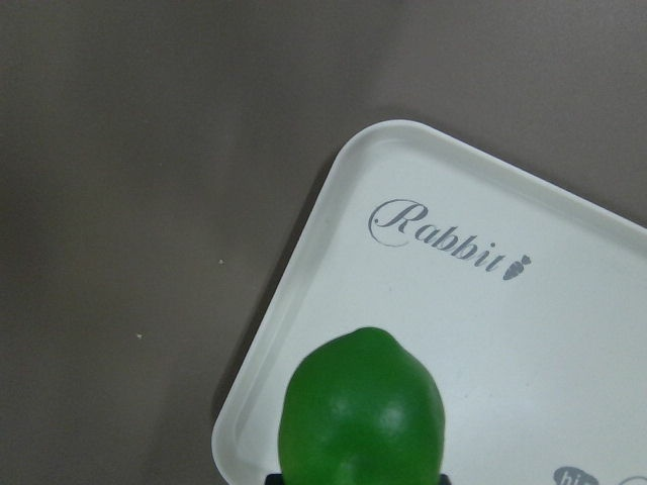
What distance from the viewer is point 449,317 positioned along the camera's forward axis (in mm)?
258

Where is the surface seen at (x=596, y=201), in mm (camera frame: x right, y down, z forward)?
(145, -23, 249)

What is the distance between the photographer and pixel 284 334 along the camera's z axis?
0.856 ft

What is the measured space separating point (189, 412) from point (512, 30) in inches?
10.59

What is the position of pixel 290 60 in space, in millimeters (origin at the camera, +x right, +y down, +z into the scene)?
(-17, -94, 239)

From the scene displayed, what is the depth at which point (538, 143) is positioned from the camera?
0.245 m

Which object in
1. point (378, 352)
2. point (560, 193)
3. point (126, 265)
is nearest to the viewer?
point (378, 352)

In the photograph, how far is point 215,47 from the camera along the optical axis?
0.239 meters

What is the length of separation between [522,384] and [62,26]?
0.310m

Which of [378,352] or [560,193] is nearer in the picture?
[378,352]

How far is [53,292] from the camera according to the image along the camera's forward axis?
0.852ft

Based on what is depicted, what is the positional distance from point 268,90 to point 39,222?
14.2 centimetres

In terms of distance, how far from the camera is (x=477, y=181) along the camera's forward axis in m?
0.247

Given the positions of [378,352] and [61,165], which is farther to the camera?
[61,165]

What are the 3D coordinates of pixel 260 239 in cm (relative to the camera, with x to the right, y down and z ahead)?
(-3.4, -0.3, 25.4)

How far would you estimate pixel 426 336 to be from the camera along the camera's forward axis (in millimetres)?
260

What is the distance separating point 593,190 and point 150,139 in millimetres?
235

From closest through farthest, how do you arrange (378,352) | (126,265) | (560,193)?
(378,352) < (560,193) < (126,265)

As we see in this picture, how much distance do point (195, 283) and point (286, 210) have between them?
0.211ft

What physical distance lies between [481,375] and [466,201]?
0.098 meters

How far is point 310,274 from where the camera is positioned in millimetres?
255

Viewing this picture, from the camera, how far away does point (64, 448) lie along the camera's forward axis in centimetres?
27.4

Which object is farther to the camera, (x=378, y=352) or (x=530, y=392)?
(x=530, y=392)
